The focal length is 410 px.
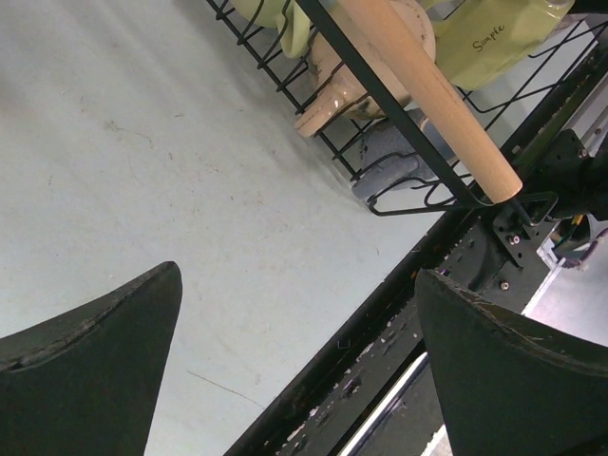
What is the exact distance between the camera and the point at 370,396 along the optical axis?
0.391m

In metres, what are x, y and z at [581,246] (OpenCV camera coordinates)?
(0.353, 0.024, 0.519)

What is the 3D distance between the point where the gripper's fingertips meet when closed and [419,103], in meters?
0.125

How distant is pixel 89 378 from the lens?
8.6 centimetres

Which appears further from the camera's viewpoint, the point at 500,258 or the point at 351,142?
the point at 500,258

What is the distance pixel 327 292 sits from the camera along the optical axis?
0.390 metres

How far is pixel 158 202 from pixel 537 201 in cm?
41.7

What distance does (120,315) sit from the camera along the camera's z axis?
0.328 ft

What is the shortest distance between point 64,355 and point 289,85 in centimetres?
35.9

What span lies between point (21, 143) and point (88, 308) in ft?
0.904

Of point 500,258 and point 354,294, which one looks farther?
point 500,258

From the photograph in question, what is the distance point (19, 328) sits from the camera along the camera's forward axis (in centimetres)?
29.4

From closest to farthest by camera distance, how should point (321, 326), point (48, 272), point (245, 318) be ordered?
point (48, 272), point (245, 318), point (321, 326)

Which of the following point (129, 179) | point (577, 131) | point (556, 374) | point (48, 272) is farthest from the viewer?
point (577, 131)

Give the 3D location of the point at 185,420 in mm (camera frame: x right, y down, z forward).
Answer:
(-97, 157, 330)

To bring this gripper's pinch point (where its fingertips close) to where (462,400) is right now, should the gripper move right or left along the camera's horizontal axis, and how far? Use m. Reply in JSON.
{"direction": "right", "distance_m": 0.044}

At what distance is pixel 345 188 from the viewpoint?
40.8 centimetres

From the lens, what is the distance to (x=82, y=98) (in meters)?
0.326

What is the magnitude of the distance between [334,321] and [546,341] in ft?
1.035

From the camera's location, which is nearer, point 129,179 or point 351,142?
point 129,179

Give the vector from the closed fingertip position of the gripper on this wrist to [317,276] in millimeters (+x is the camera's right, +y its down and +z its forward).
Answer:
(16, 28, 238)

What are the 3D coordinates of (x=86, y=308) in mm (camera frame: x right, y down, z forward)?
(-54, 20, 101)

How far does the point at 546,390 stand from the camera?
7.0 cm

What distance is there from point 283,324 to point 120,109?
23.1 centimetres

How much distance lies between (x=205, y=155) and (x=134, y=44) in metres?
0.111

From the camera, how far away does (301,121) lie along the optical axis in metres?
0.330

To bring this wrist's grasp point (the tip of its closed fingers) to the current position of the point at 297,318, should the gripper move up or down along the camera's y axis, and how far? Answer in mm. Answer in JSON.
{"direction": "down", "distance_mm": 65}
